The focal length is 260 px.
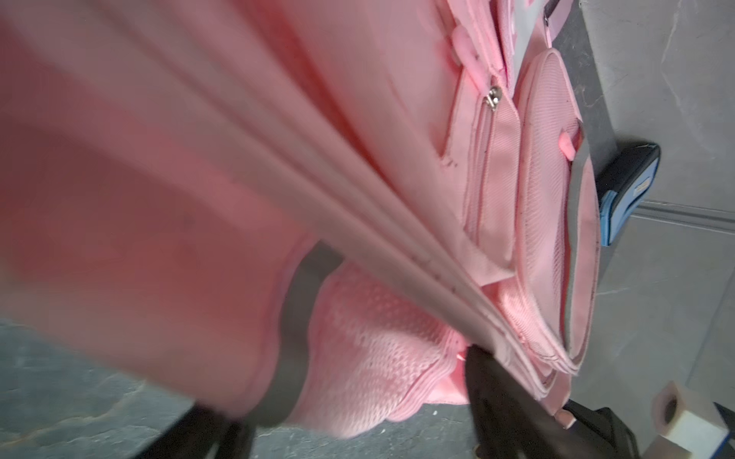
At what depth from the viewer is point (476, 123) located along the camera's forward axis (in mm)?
129

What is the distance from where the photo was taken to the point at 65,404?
155mm

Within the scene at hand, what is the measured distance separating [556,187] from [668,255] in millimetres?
742

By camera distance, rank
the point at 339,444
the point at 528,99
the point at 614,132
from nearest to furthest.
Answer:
the point at 528,99
the point at 339,444
the point at 614,132

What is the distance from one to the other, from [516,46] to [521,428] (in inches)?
7.15

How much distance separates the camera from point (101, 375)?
0.16 m

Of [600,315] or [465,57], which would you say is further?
[600,315]

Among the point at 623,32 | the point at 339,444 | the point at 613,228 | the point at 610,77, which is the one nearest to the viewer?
the point at 339,444

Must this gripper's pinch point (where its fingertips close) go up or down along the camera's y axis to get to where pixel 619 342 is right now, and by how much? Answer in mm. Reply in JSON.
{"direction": "down", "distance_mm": 238}

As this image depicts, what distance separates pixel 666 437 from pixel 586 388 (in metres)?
0.63

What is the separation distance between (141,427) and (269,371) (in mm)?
189

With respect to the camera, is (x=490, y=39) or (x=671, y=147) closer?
(x=490, y=39)

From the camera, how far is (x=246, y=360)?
0.243 feet

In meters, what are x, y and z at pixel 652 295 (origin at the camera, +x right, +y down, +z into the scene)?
(0.700, 0.177, 0.629)

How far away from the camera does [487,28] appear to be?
0.436 ft

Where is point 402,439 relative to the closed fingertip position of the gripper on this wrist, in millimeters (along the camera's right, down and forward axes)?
(49, 228, 253)

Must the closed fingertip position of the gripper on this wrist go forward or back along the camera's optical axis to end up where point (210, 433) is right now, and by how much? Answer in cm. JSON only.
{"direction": "back", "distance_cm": 3.0}

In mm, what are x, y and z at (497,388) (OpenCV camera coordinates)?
(38, 46, 74)

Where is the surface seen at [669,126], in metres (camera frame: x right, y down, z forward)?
(0.550, -0.155, 0.465)

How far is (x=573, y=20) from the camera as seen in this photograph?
0.34m

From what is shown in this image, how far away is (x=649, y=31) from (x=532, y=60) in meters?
0.36

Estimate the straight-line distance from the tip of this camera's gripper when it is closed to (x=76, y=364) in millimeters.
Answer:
185

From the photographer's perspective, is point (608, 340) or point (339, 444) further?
point (608, 340)

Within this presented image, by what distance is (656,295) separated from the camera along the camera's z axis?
62.4cm

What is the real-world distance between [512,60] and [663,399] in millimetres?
258

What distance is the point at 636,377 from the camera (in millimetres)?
597

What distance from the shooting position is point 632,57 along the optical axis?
0.40m
